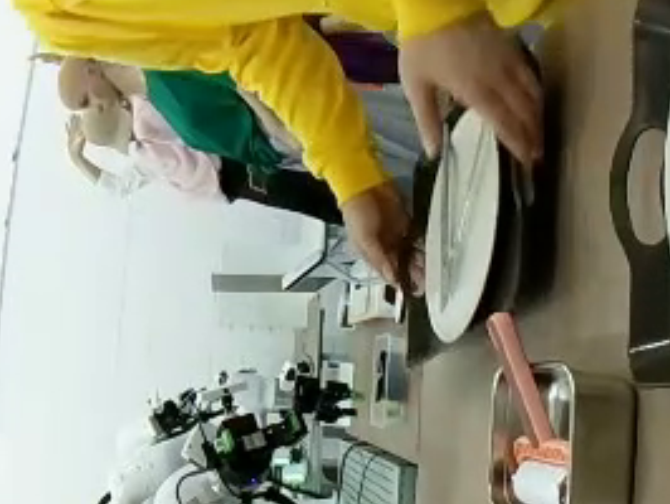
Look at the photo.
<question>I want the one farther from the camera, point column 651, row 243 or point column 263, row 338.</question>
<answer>Point column 263, row 338.</answer>
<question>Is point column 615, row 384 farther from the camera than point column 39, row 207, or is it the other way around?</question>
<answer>Point column 39, row 207.</answer>
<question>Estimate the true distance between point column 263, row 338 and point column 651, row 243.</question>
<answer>3874 millimetres.</answer>
